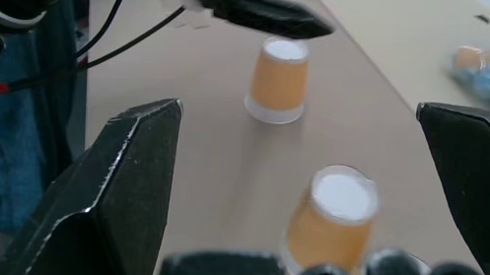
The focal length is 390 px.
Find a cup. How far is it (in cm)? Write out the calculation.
Location: (274, 102)
Opposite edges: (253, 78), (306, 83)
Size in the image = √((306 - 253)² + (83 - 78)²) = 53 px
Actual size ≈ 6.1 cm
Distance = focal length · actual size / size in the image = 390 · 6.1 / 53 = 44.9 cm
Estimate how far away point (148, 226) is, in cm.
7.2
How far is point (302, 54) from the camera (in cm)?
42.1
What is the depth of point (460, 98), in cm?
57.0
